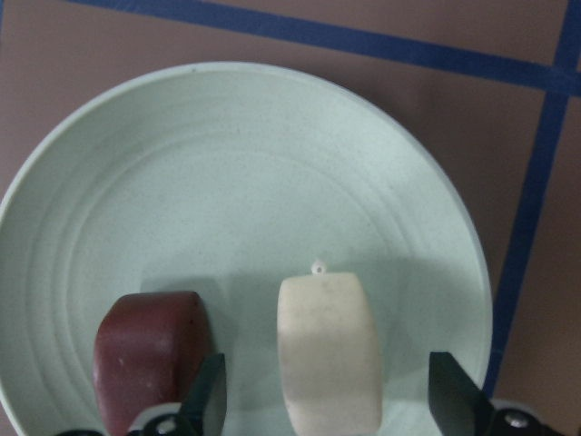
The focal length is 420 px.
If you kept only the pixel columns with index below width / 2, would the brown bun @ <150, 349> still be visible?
yes
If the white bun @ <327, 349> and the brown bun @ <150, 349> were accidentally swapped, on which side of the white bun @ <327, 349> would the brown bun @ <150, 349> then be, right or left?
right
